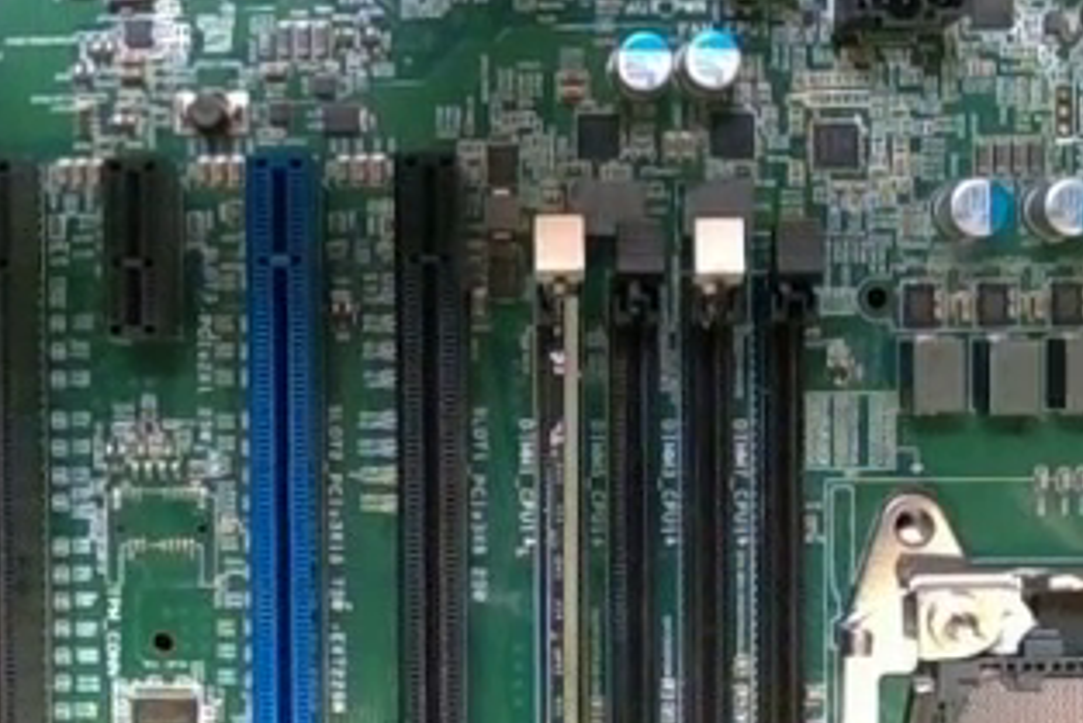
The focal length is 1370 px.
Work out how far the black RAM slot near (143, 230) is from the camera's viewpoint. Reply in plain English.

Close to 19.2 centimetres.

